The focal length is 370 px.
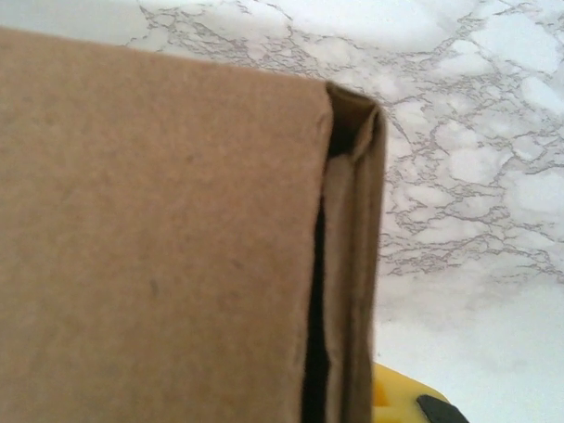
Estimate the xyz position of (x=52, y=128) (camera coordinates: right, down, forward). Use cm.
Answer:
(-3.5, -1.3, 5.7)

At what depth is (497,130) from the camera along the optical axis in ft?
0.717

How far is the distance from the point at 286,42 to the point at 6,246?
0.698 ft

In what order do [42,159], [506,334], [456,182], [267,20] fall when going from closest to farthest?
1. [42,159]
2. [506,334]
3. [456,182]
4. [267,20]

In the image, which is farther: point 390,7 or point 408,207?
point 390,7

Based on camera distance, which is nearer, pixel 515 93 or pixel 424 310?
pixel 424 310

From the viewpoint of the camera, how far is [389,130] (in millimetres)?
214

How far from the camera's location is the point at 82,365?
0.157 ft

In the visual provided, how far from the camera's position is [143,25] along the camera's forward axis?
8.88 inches

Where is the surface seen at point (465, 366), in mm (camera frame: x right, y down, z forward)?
(92, 78, 179)

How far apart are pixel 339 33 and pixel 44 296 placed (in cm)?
23.1

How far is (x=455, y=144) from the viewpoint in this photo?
21.4 cm

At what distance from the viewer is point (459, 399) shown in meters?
0.174

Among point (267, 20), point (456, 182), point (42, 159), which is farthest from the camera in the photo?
point (267, 20)

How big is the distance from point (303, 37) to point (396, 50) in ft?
0.195

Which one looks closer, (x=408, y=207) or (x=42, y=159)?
(x=42, y=159)

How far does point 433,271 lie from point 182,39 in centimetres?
20.0

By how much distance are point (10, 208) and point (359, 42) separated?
226 millimetres

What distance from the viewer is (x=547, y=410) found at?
0.175 meters

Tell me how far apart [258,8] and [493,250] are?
0.203 metres

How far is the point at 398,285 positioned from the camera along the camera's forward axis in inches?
7.43

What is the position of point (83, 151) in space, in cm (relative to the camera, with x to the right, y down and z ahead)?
(-3.1, -0.9, 5.7)

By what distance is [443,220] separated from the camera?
200 mm
